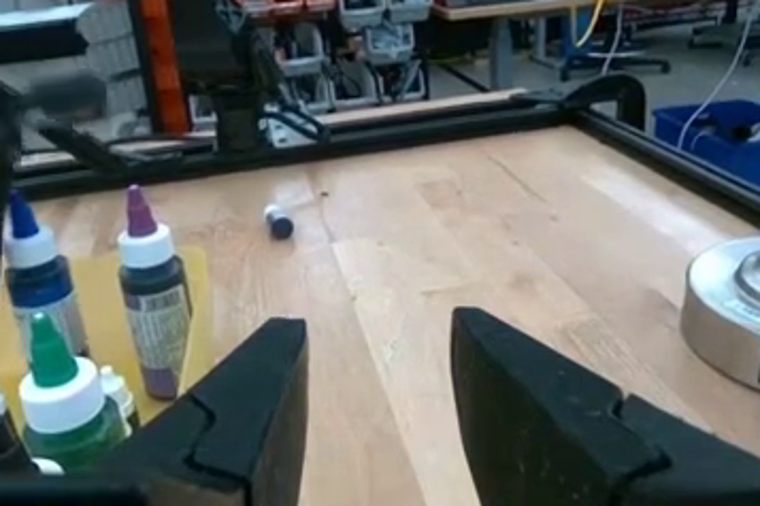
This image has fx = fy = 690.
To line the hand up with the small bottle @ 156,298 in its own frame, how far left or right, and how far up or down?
left by 93 mm, down by 109 mm

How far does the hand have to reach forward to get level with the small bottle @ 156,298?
approx. 222 mm

